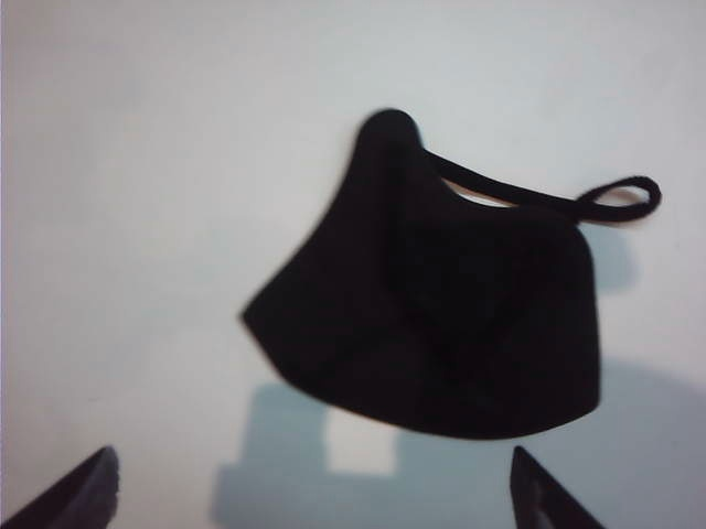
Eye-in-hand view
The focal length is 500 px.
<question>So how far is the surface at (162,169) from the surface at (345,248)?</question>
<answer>approx 9.0 centimeters</answer>
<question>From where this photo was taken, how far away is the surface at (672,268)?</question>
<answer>Close to 17.1 centimeters.</answer>
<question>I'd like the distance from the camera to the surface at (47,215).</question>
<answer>22.4 centimeters or so.</answer>
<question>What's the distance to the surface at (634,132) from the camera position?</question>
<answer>Its depth is about 18.0 centimeters.</answer>
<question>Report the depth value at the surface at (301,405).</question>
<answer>That's 19.0 centimeters.</answer>
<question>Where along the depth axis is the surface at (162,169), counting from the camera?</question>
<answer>I'd say 21.6 centimeters.</answer>
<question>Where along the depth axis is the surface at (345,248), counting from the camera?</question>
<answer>19.2 centimeters, roughly.</answer>
